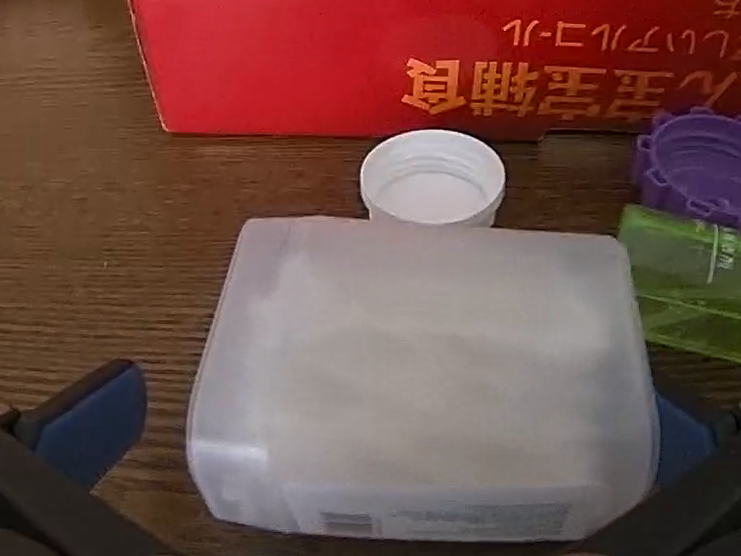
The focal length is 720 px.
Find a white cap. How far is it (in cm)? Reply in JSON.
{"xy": [430, 180], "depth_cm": 20.5}
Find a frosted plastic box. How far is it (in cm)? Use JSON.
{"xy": [423, 376], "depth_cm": 12.1}
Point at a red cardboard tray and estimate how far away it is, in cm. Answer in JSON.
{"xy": [573, 48], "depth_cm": 21.0}
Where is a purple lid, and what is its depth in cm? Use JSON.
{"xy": [718, 173], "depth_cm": 19.4}
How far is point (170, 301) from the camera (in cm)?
19.4
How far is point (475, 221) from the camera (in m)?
0.20
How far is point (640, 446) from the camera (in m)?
0.11
